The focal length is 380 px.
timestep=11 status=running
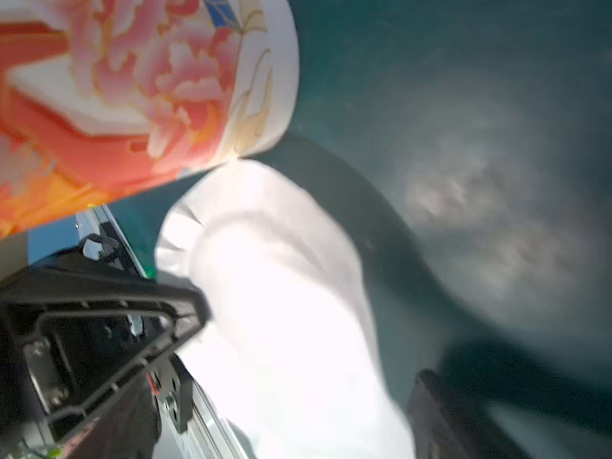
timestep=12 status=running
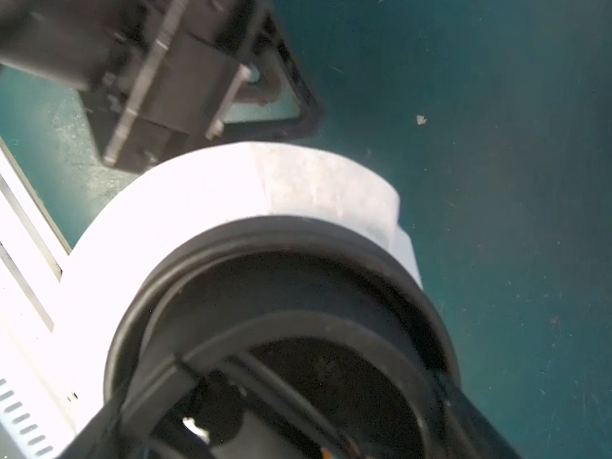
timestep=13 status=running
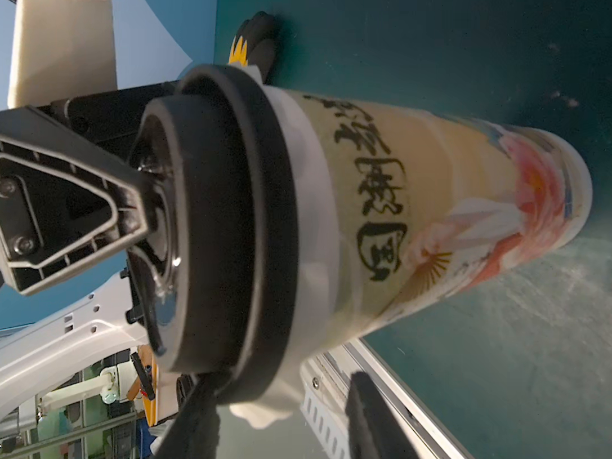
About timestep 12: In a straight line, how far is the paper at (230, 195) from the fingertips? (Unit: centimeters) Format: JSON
{"value_cm": 5.2}

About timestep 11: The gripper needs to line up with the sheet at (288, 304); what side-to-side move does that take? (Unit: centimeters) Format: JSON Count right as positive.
{"right_cm": 0.5}

